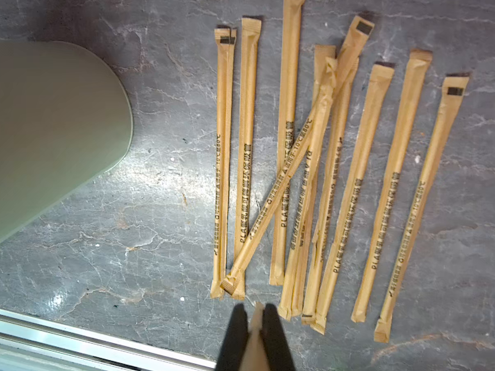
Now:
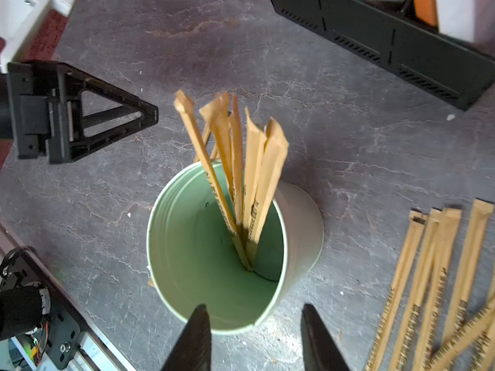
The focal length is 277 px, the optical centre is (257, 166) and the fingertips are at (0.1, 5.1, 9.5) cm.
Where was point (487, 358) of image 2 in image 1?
[311, 170]
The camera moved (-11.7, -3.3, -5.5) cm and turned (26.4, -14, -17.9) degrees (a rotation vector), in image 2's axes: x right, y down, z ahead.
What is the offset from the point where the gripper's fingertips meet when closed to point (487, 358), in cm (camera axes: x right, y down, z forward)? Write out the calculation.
Same point in image 1: (311, 170)
Lens distortion: small
With the camera's turn undone = (311, 170) rotated by (-26.4, 14, 17.9) degrees = (372, 348)
Shift in x = 372 − 487 = -115 px
Pixels from centre = 372 − 257 = 115 px
Depth = (focal length × move right − pixels from centre × move ahead) / shift = (277 × (-11.7) − 115 × (-5.5)) / (-115) = (-3240.9 − (-632.5)) / (-115) = -2608.4 / (-115) = 22.7 cm
Right of the camera ≈ 18.9 cm
Down from the camera ≈ 14.8 cm
From the fingertips = (right, down, depth) − fingertips = (18.9, 14.8, 22.7) − (0.1, 5.1, 9.5) = (18.8, 9.7, 13.2) cm
Would the fingertips close on that exact spot? no
